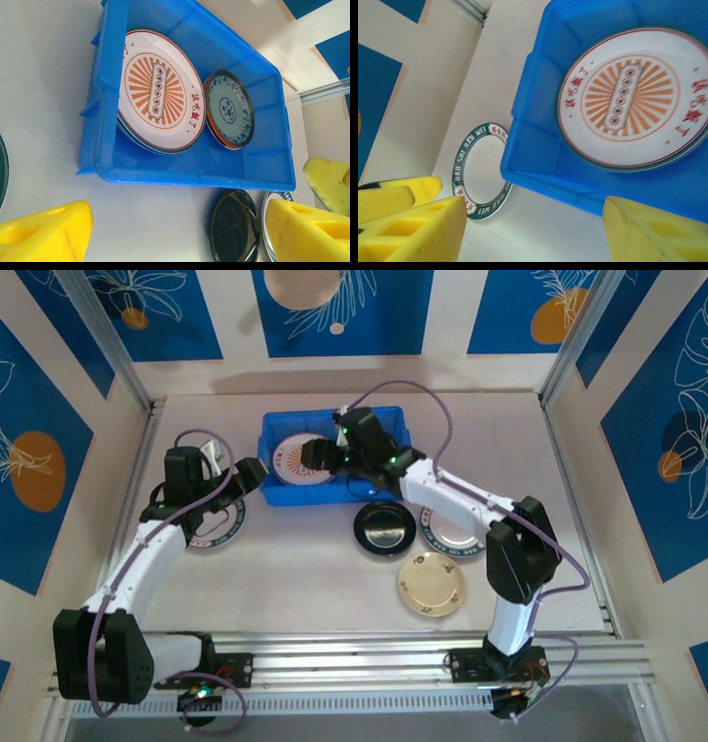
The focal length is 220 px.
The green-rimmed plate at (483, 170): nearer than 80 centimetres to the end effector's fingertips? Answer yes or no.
yes
